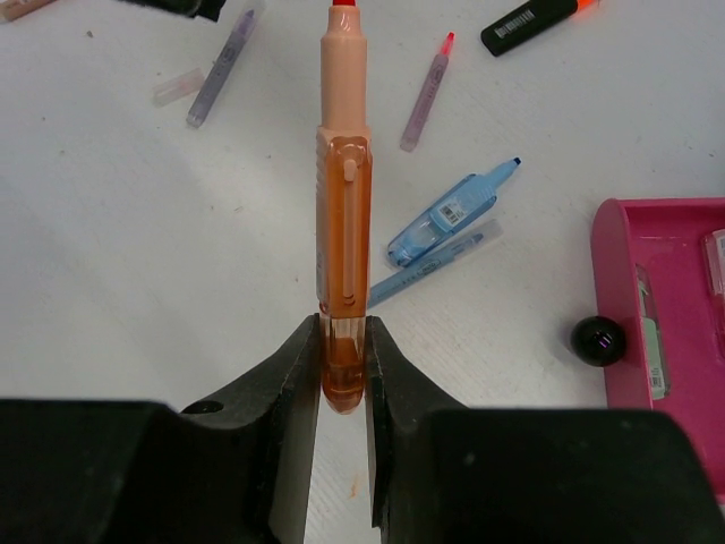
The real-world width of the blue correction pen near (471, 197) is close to 1in.
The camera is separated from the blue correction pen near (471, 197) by 12in.
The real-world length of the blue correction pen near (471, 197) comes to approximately 5in.
